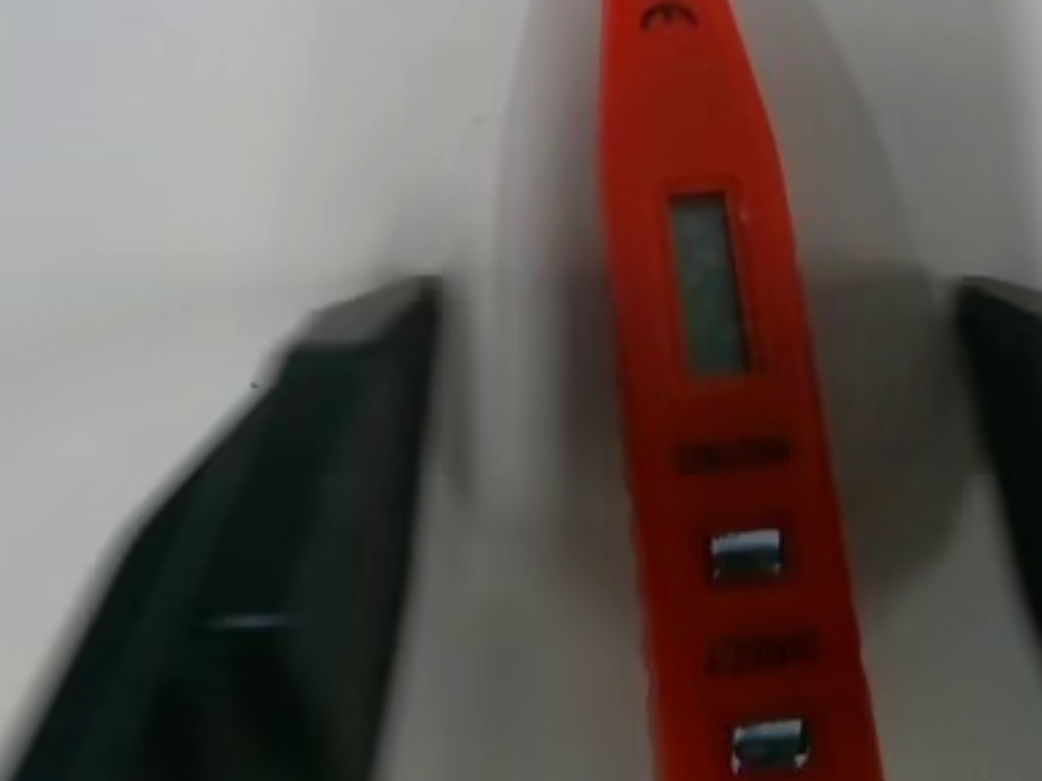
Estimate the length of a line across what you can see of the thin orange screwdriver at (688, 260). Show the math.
Real span ≈ 1.6 cm
Edges: (607, 272), (793, 245)
Apparent span = sqrt((793 - 607)^2 + (272 - 245)^2) = 188 px
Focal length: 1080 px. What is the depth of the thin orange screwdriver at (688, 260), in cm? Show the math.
Depth = focal length * real span / apparent span = 1080 * 1.6 / 188 = 9.2 cm
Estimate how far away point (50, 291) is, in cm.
10.5
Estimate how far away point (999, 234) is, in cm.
10.5
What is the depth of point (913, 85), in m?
0.109
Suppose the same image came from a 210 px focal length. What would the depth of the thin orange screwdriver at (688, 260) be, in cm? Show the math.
Depth = focal length * real span / apparent span = 210 * 1.6 / 188 = 1.8 cm
